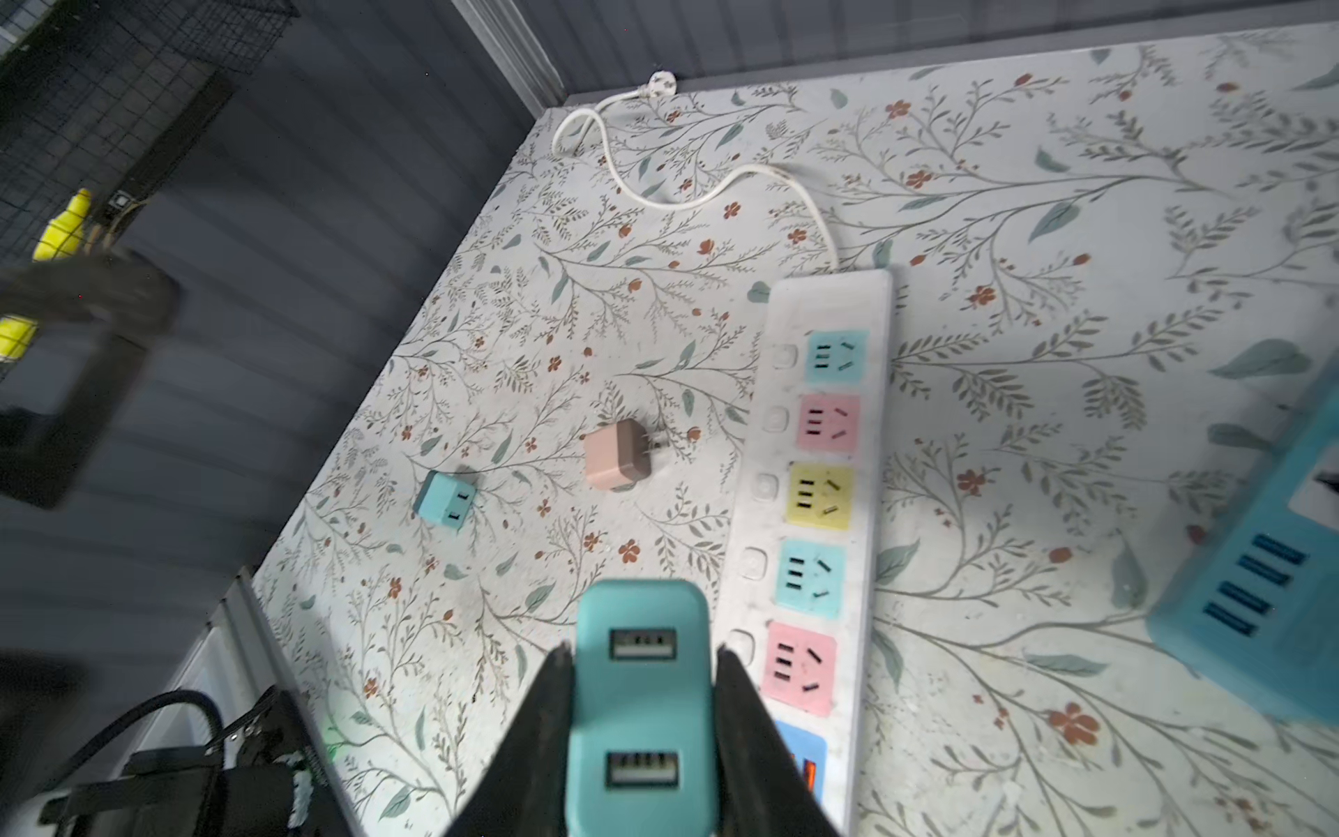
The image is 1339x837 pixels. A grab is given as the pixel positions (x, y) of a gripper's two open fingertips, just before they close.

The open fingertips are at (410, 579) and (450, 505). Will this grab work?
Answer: No

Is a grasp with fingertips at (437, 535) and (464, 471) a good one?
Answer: Yes

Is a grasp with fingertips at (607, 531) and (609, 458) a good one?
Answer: No

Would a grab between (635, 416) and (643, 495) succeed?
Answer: Yes

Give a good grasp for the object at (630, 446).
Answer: [[580, 491], [667, 426]]

